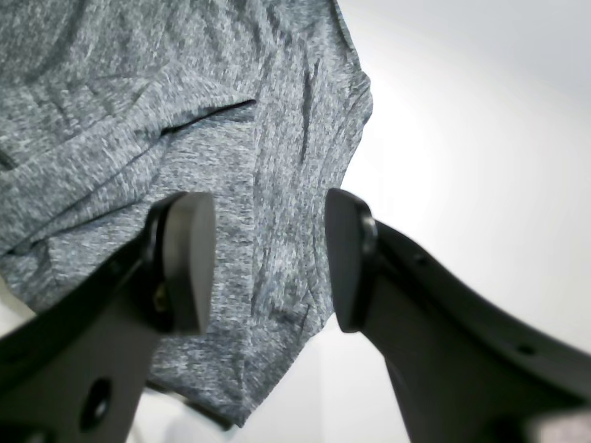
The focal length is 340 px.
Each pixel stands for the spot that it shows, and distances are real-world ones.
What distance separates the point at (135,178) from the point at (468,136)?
0.268 metres
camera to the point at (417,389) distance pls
0.073 metres
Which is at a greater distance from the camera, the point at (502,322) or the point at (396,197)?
the point at (396,197)
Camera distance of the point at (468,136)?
0.300 metres
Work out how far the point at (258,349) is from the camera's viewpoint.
0.192 metres
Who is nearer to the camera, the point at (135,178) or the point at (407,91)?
the point at (135,178)
